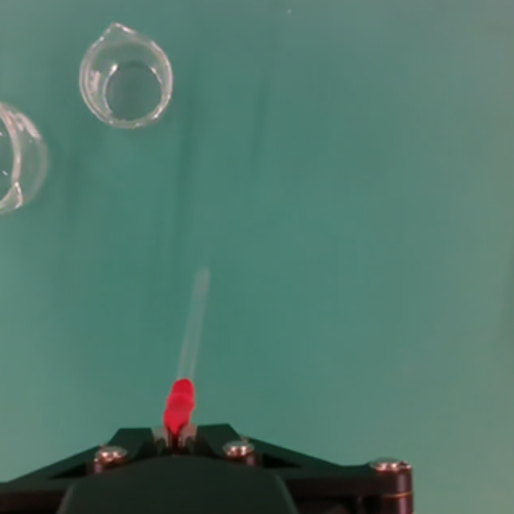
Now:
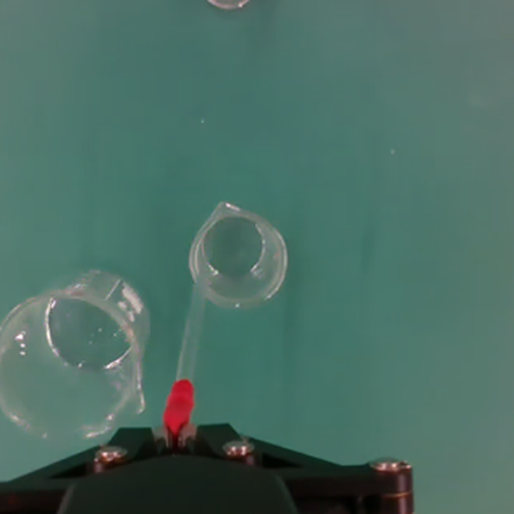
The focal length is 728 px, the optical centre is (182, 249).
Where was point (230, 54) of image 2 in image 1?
out of view
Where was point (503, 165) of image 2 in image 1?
[394, 29]
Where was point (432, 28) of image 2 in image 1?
out of view
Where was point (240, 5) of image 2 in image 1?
out of view
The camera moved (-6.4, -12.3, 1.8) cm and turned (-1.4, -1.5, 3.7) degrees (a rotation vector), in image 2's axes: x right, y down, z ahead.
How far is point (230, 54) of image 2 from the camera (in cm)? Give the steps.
In image 1: out of view, so can't triangulate
Depth ≈ 49.7 cm
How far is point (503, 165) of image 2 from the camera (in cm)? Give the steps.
In image 1: (394, 29)
Lens distortion: small
Corrected for the turn = (394, 29) rotated by (1.4, 1.5, -3.7) degrees = (401, -6)
Shift in y = -6 − 165 = -171 px
Pixels from centre = -6 − 249 = -255 px
Depth = (focal length × move down − pixels from centre × move ahead) ÷ shift = (728 × (-12.3) − (-255) × 1.8) ÷ (-171) = (-8954.4 − (-459)) ÷ (-171) = -8495.4 ÷ (-171) = 49.7 cm
